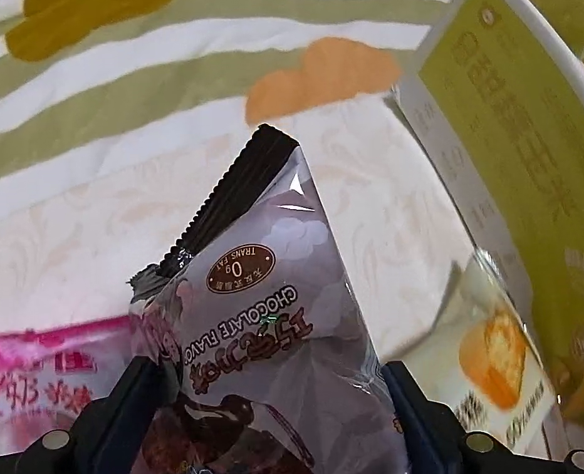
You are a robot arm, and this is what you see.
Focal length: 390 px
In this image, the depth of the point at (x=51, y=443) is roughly 6.3 centimeters.
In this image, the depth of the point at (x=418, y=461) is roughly 7.2 centimeters.
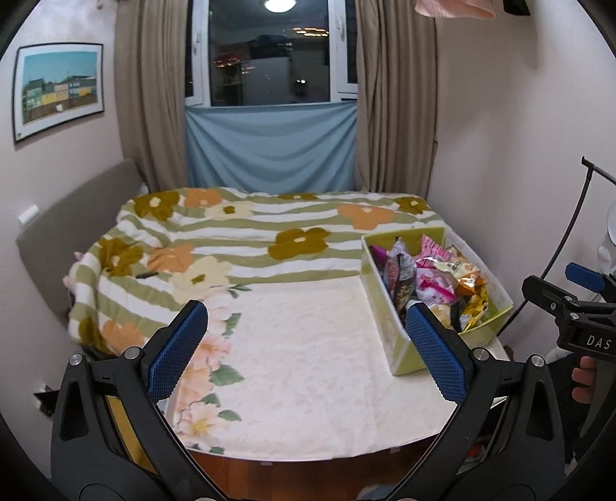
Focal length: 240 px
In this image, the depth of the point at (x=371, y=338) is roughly 44.4 centimeters.
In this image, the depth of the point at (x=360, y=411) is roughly 31.0 centimeters.
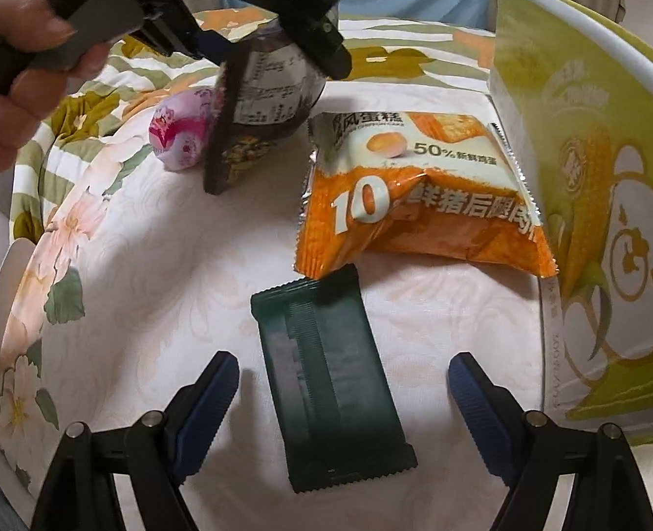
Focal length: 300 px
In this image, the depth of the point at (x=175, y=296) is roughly 15.1 centimeters.
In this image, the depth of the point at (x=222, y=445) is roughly 11.0 centimeters.
